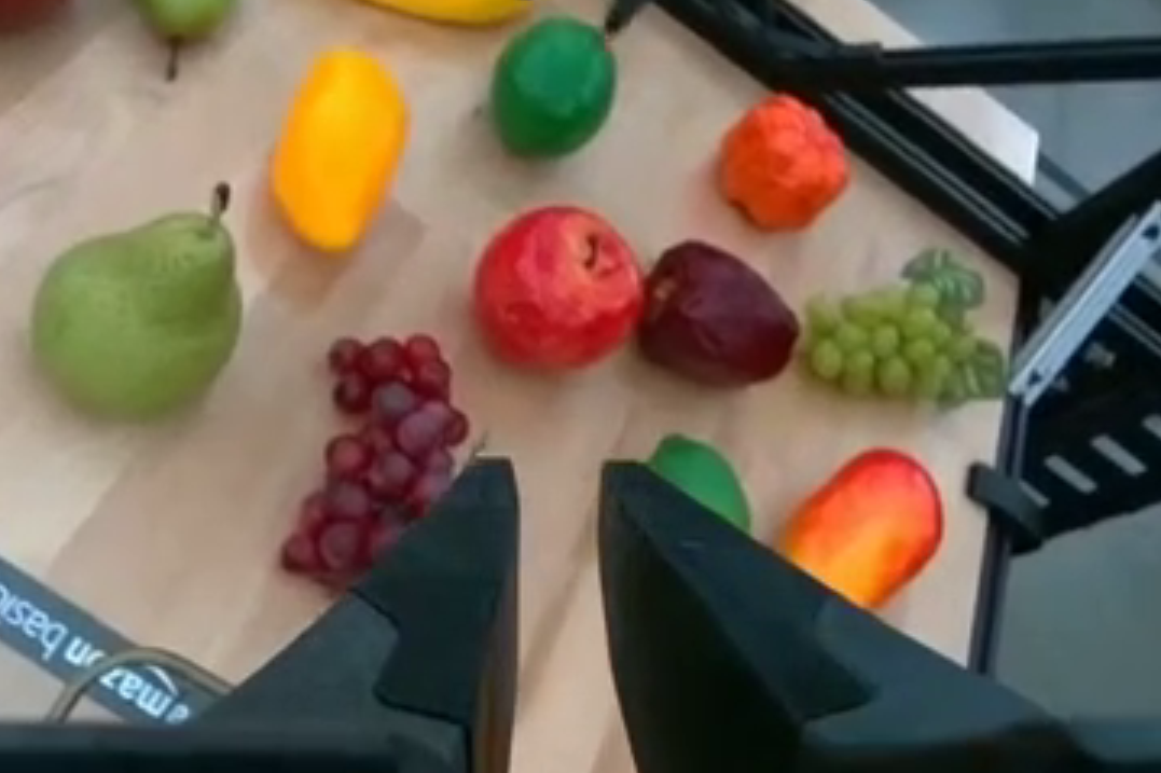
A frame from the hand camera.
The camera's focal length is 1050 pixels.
### If you cut the picture in two and binned the half with the green pear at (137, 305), which half, right or left, did you bin?
A. left B. right
A

### To hold on to the green pear with a single half-width crop, which side should I cut away, left or right?
A. right B. left
A

